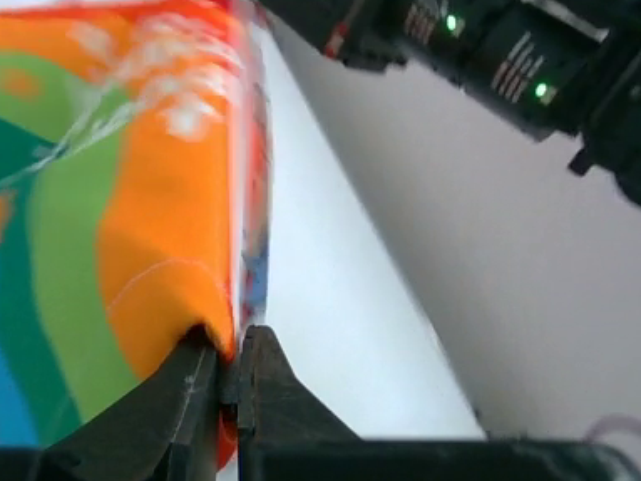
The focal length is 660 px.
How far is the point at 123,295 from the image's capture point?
0.475 ft

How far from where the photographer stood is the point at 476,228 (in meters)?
0.90

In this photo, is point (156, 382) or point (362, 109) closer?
point (156, 382)

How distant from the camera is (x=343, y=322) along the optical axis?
679mm

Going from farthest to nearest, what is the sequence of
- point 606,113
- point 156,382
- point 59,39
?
point 606,113 → point 59,39 → point 156,382

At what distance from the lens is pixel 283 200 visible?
0.71 m

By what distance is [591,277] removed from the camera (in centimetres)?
81.6

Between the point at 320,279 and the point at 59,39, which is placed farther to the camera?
the point at 320,279

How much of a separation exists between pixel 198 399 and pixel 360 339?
0.59 metres

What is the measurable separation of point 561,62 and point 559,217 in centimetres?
54.5

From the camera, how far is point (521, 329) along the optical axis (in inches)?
34.18

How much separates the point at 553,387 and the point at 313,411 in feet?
2.72

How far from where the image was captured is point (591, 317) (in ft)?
2.69

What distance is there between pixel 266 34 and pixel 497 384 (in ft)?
1.92

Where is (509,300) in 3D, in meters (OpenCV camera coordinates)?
(0.244, 0.079, 0.875)

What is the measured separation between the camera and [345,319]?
0.69m

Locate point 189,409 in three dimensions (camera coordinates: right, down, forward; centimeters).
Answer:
(-1.9, 2.4, 9.2)

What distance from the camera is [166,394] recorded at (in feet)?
0.32

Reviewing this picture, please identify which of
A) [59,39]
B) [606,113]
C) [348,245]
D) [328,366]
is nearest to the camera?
[59,39]

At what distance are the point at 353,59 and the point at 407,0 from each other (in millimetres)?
44

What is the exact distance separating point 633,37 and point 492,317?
2.028 feet

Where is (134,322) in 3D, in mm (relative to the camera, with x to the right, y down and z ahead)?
(-41, 18, 139)

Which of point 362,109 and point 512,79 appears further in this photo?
point 362,109
